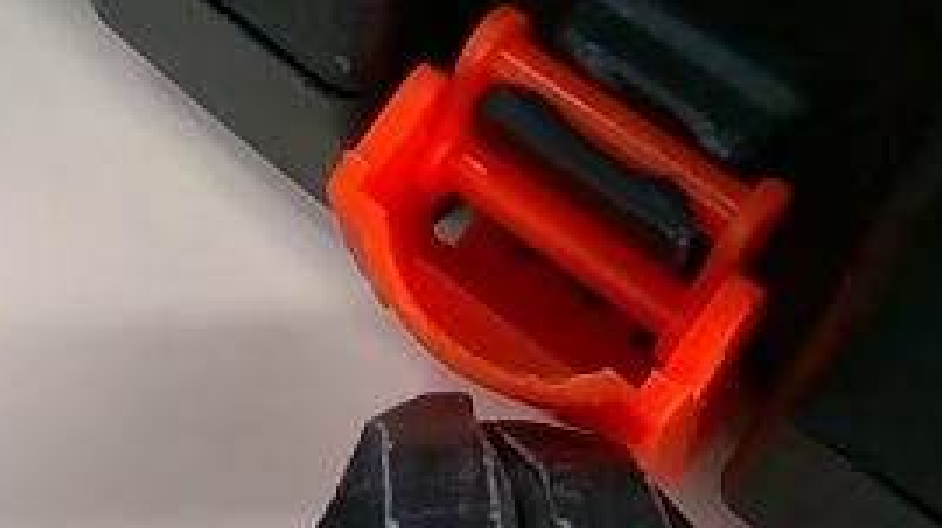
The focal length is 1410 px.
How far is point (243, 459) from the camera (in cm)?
12.3
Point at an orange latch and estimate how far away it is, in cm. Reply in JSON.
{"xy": [607, 312], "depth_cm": 9.5}
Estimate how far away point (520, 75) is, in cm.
9.4
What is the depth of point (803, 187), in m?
0.09
